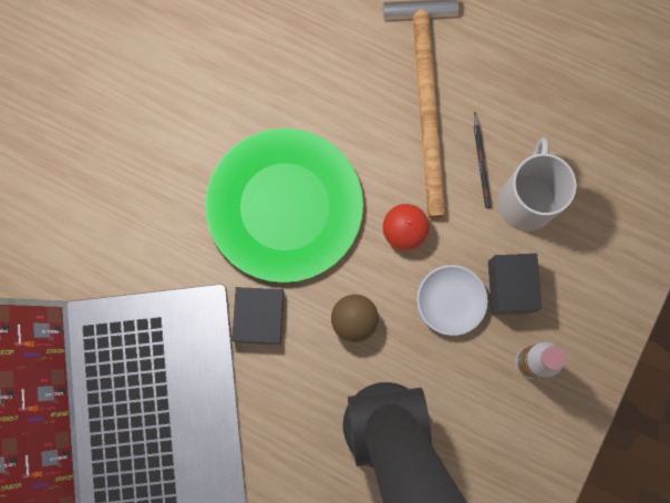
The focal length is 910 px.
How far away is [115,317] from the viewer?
128.3cm

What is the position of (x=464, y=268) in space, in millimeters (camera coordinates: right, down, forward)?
(183, 24, 1288)

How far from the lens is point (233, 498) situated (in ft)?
4.08

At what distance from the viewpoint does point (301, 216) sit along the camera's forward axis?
131.7 centimetres

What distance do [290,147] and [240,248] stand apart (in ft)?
0.54

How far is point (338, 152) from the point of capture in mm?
1316

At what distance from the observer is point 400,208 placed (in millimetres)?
1269

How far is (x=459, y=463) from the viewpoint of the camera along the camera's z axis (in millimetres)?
1264

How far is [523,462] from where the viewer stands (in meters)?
1.26

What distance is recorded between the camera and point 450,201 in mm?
1326

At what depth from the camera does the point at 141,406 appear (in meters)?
1.26

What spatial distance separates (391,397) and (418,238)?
0.23 meters

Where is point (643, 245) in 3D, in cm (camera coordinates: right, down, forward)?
(44.7, -0.9, 131.6)

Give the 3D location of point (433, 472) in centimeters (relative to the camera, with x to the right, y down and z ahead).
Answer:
(8.6, 19.4, 79.7)
